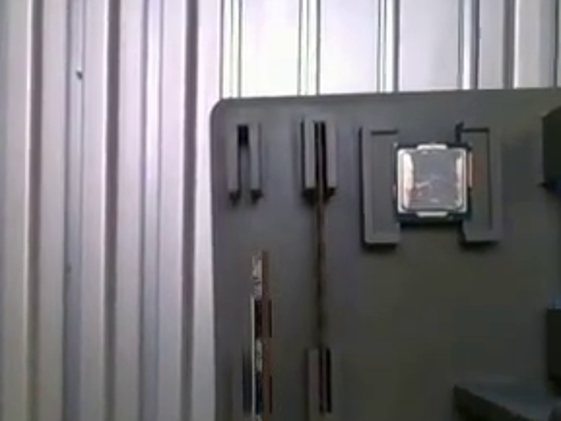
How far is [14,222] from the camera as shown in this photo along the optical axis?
14.97 inches

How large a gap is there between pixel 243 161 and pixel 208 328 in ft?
0.27

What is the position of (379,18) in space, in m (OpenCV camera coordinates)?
(0.048, -0.093, 0.399)

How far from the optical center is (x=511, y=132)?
388 mm

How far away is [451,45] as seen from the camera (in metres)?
0.40

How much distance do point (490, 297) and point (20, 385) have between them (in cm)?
23.6

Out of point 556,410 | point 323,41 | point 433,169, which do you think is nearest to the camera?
point 556,410

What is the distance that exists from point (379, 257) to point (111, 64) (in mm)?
164

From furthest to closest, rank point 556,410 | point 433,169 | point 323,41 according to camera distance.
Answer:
point 323,41 → point 433,169 → point 556,410

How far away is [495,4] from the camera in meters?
0.40

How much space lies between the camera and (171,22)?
0.40 metres

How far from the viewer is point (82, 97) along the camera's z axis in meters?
0.39

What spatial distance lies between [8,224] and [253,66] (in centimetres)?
14.6

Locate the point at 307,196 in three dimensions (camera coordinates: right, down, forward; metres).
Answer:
(0.013, -0.006, 0.381)

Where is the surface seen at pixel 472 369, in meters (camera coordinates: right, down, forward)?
(0.093, 0.077, 0.375)

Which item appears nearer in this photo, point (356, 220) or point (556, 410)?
point (556, 410)

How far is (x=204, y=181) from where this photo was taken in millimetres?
385

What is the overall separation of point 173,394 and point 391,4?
8.69 inches

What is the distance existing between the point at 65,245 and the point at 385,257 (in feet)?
0.52

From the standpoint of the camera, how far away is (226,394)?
370 millimetres

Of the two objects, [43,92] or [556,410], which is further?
[43,92]

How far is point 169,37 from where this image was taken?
39.5 centimetres
